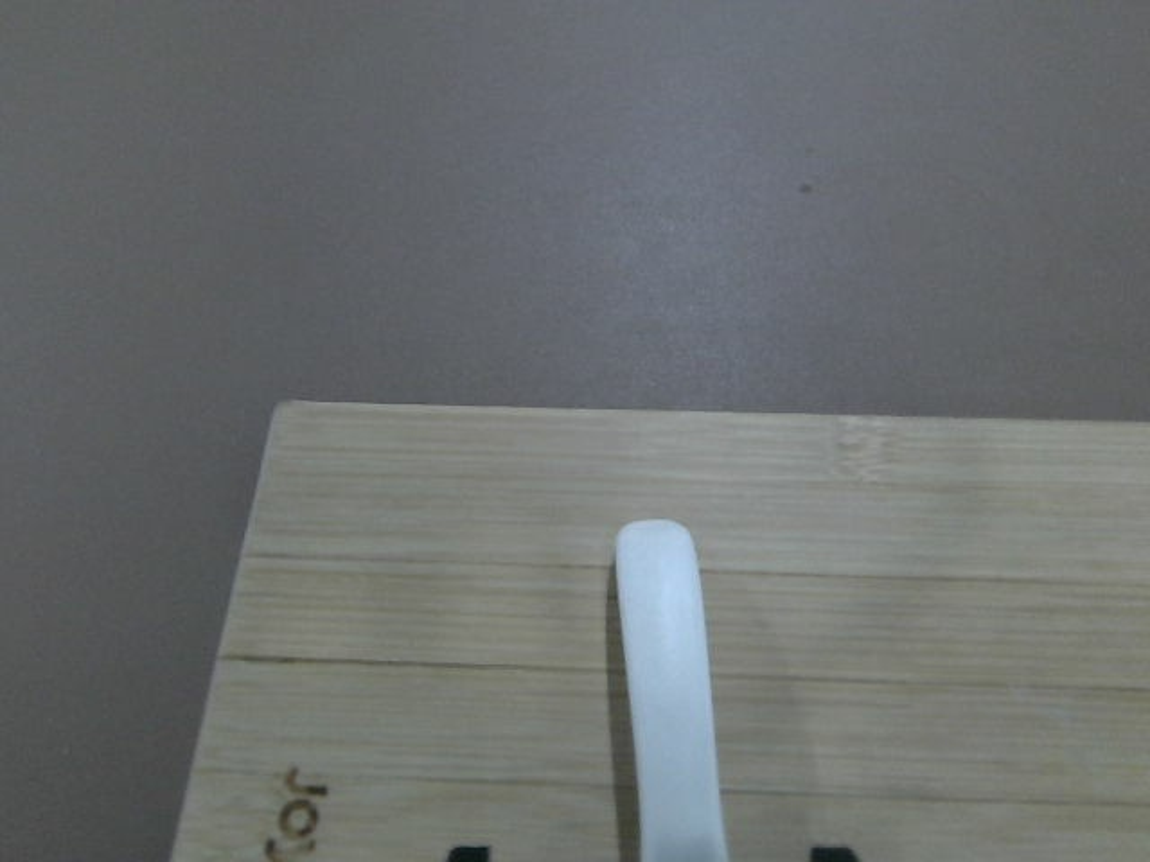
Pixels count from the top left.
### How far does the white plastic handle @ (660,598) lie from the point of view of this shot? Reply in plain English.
Looks like 166 mm.

